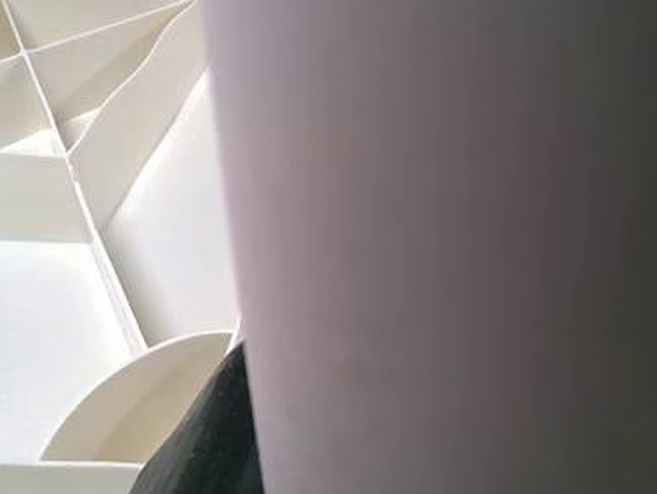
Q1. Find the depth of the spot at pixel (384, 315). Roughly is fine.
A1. ~2 inches

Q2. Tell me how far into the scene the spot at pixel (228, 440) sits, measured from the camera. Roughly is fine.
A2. ~3 inches

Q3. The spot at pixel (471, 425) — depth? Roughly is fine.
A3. ~2 inches

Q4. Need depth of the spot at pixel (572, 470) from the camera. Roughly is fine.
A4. ~2 inches

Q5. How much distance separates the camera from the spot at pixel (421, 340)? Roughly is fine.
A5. ~2 inches

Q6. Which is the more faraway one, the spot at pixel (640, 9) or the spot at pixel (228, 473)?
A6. The spot at pixel (228, 473)

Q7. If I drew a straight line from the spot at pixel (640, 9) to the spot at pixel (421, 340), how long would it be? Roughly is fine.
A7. ~1 inch

